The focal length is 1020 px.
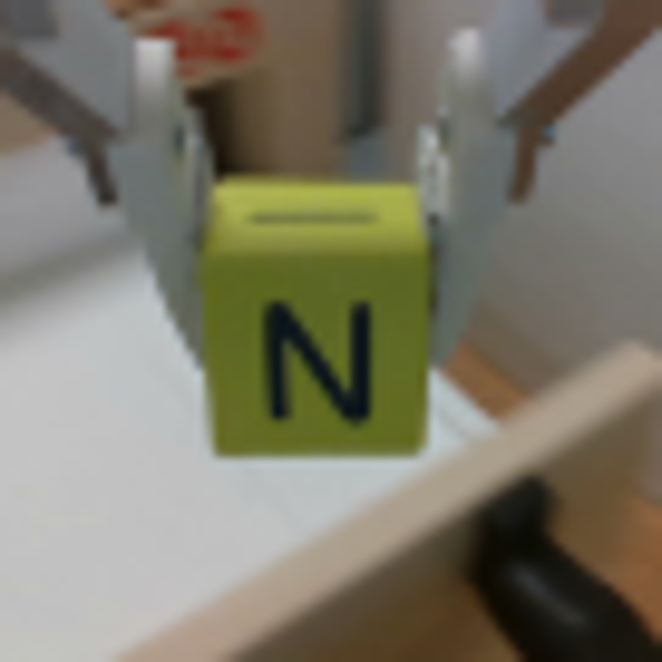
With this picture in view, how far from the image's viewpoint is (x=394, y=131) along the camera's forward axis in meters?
0.594

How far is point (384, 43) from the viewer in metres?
0.561

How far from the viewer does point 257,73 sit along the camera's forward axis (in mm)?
450

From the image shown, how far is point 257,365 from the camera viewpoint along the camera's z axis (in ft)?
0.639

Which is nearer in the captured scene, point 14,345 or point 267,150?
point 14,345

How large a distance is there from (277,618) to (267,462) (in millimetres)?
95

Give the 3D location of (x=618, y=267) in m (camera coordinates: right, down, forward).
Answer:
(0.143, -0.032, 0.507)

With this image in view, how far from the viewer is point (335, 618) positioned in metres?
0.281

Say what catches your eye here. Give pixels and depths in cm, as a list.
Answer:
- drawer (82, 452): 35.8 cm

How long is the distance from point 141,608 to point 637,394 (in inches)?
6.52

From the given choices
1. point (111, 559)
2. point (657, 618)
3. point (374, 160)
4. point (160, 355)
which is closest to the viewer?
point (111, 559)

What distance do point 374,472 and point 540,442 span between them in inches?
2.64

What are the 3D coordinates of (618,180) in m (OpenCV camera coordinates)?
(0.137, -0.072, 0.487)

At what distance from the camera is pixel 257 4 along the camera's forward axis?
0.409m

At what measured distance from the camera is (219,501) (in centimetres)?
34.3

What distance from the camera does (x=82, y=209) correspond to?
0.432 m

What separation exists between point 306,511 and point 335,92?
21.7 centimetres

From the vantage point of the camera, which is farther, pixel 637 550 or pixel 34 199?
pixel 637 550
